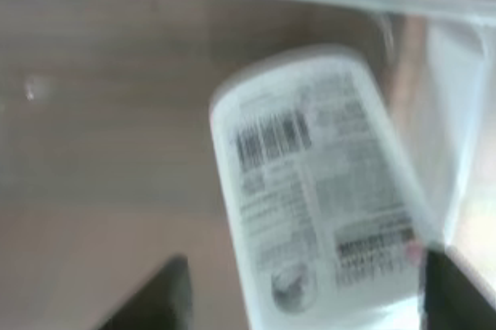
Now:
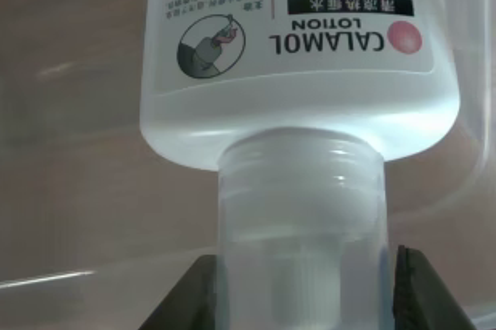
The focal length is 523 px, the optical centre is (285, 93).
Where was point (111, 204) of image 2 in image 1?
[103, 267]
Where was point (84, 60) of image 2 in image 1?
[129, 148]
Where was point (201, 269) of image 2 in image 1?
on the gripper
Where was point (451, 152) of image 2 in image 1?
hidden
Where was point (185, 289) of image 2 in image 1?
on the gripper
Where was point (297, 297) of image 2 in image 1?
out of view
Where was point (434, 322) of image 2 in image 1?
on the gripper
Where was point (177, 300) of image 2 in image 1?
on the gripper
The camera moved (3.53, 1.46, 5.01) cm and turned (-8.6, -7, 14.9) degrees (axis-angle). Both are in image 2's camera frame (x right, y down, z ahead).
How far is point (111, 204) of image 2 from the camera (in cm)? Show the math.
Match in image 1: (103, 267)
Lens distortion: small
Without the rotation = (103, 267) rotated by (8.6, 7, -14.9) degrees = (214, 210)
Disparity in x = 214 - 111 = 103 px
Pixels from centre = 214 - 285 = -71 px
Depth = (focal length * move right - pixels from centre * move ahead) / disparity = (523 * 3.53 - (-71) * 5.01) / 103 = (1846.19 - (-355.71)) / 103 = 2201.9 / 103 = 21.4 cm
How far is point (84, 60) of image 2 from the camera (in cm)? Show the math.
Match in image 1: (129, 148)
Lens distortion: small
Without the rotation = (129, 148) rotated by (8.6, 7, -14.9) degrees = (206, 98)
Disparity in x = 206 - 84 = 122 px
Pixels from centre = 206 - 285 = -79 px
Depth = (focal length * move right - pixels from centre * move ahead) / disparity = (523 * 3.53 - (-79) * 5.01) / 122 = (1846.19 - (-395.79)) / 122 = 2241.98 / 122 = 18.4 cm
